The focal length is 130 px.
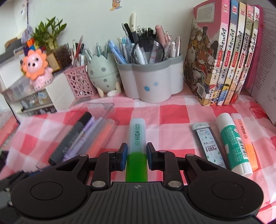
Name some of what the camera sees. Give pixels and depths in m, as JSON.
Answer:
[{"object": "tray", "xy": [97, 110], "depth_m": 0.253}, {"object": "egg holder", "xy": [101, 73], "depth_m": 0.287}, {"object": "orange highlighter", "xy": [244, 138], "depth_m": 0.150}, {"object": "lead case", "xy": [208, 144], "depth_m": 0.168}, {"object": "checked cloth", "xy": [172, 117], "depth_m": 0.236}, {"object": "glue stick", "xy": [232, 143], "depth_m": 0.138}]

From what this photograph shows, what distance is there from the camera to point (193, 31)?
0.26 metres

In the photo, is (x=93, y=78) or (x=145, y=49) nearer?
(x=145, y=49)

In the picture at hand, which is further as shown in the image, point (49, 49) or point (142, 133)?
point (49, 49)

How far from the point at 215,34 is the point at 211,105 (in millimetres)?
146

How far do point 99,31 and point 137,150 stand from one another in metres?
0.34

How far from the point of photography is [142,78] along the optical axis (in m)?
0.24

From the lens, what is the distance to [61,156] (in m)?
0.17

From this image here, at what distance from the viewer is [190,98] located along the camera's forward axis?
10.48 inches

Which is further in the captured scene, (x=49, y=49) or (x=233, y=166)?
(x=49, y=49)

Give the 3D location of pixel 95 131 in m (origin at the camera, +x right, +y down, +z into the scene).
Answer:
(-0.076, 0.027, 0.221)

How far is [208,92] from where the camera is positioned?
0.22 meters

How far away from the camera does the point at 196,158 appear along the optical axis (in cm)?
8.1

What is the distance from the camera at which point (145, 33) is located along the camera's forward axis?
21.8cm

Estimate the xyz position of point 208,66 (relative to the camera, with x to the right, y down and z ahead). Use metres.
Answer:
(0.135, -0.095, 0.206)

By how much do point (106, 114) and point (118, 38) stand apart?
0.619 feet

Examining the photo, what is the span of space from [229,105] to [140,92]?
19.9 cm

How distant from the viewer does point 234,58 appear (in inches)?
6.59
